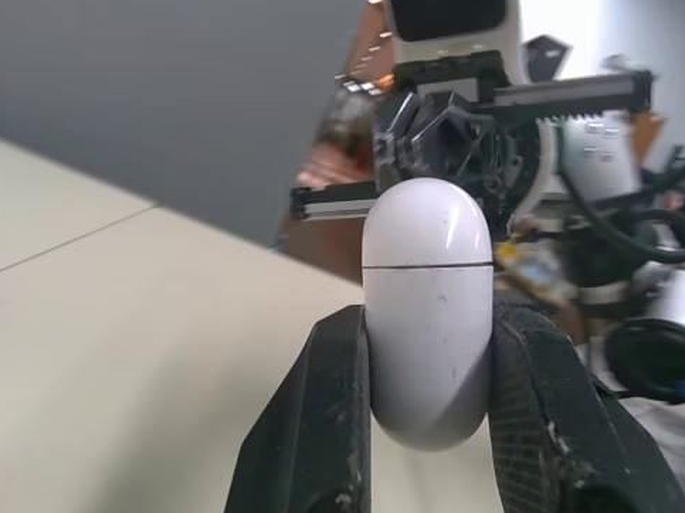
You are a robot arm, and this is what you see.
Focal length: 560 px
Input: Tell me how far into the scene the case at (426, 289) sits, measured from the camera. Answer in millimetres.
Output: Approximately 81 millimetres.
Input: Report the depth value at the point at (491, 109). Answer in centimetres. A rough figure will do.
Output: Estimated at 16 centimetres.
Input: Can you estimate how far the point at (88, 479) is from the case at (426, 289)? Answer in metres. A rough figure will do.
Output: I get 0.21 metres.
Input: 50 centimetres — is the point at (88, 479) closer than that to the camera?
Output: Yes.
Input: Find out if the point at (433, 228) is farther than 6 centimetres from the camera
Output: Yes.
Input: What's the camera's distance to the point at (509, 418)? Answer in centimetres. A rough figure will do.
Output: That's 7 centimetres.
